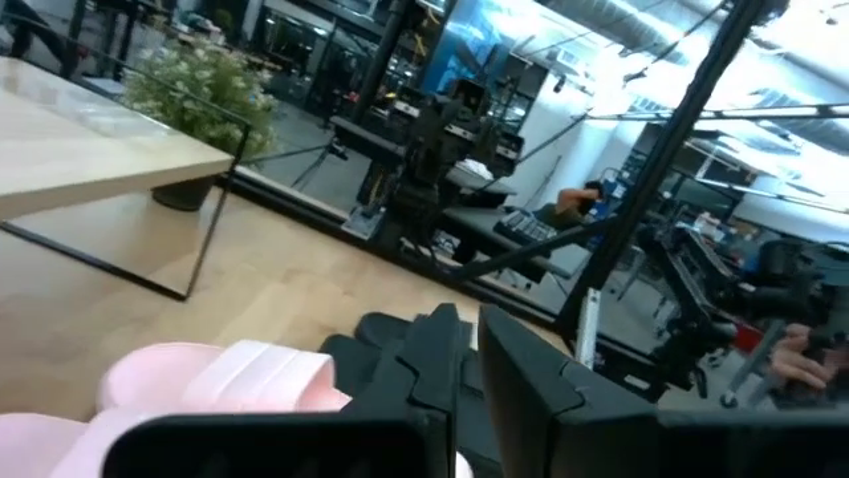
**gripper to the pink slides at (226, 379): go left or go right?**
left

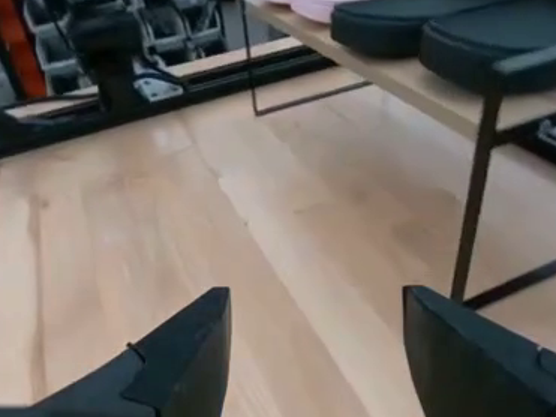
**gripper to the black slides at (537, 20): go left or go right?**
right

